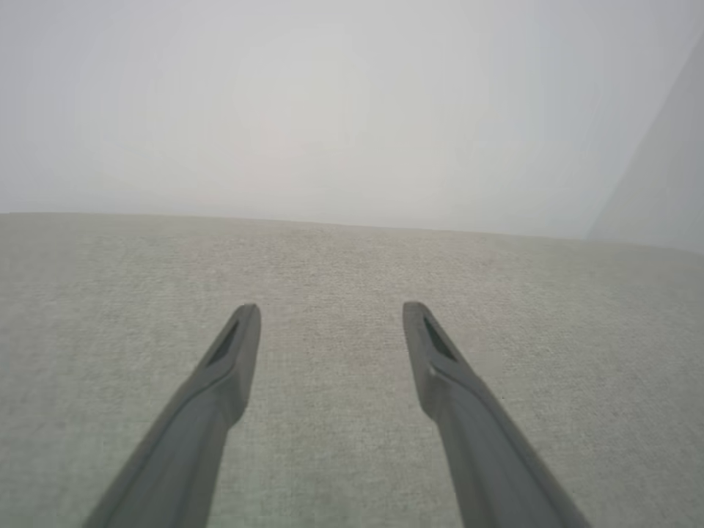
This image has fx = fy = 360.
Of pixel (655, 348) and pixel (242, 125), the one in front from the camera's view is pixel (655, 348).
Pixel (289, 171) has a depth from the camera of 52.5 centimetres.
Checking pixel (360, 250) against pixel (567, 430), the one with less depth is pixel (567, 430).
Along the optical axis, pixel (491, 229) lies beyond pixel (508, 251) by 27.2 centimetres.
